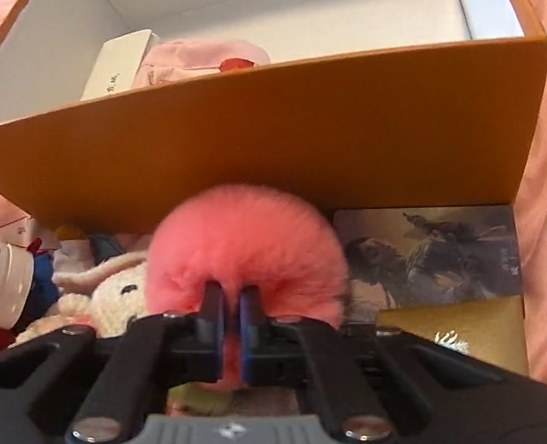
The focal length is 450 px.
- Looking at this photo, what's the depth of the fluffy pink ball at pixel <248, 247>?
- 153 mm
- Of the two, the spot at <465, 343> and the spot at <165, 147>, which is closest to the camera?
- the spot at <465, 343>
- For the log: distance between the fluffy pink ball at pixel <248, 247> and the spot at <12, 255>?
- 128 mm
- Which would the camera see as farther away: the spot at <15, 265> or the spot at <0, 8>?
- the spot at <0, 8>
